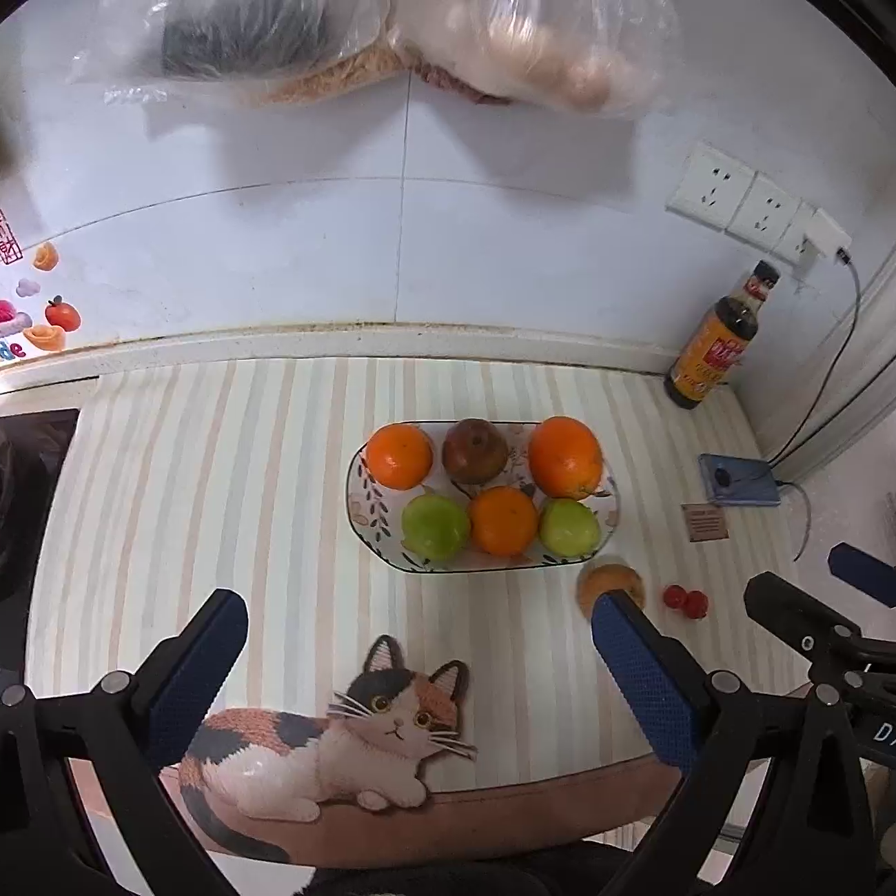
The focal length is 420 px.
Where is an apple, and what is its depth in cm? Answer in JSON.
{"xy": [435, 524], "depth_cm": 35.3}
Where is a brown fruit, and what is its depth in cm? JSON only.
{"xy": [473, 455], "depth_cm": 38.3}
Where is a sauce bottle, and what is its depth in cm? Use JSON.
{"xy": [730, 324], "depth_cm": 38.2}
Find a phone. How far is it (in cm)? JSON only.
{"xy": [733, 480], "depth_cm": 45.6}
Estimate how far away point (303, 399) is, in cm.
47.0
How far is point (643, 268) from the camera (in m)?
0.391
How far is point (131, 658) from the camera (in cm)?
31.6
